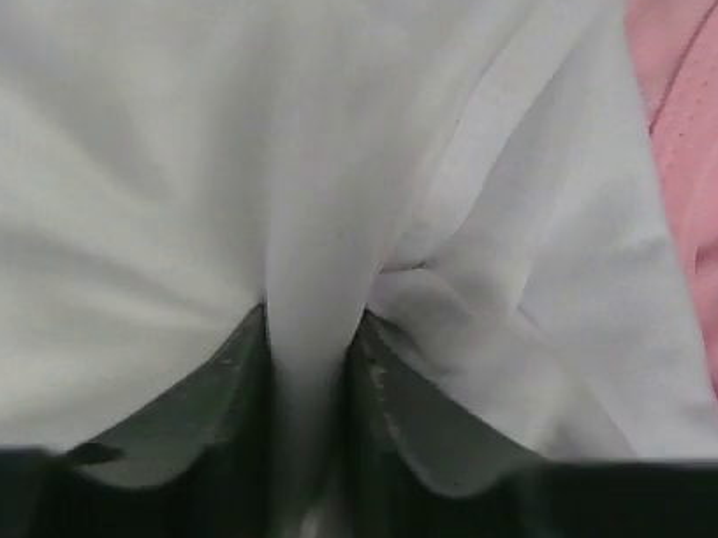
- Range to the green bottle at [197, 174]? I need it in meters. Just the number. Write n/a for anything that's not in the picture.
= n/a
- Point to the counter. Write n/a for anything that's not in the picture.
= n/a
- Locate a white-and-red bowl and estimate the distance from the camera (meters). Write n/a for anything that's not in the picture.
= n/a
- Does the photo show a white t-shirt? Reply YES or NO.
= YES
